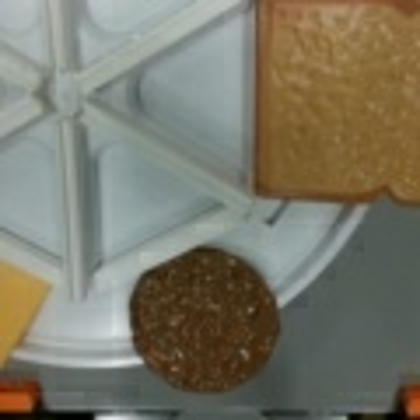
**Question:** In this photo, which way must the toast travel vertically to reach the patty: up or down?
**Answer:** down

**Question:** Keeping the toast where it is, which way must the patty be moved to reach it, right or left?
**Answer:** right

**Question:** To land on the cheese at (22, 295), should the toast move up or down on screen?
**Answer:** down

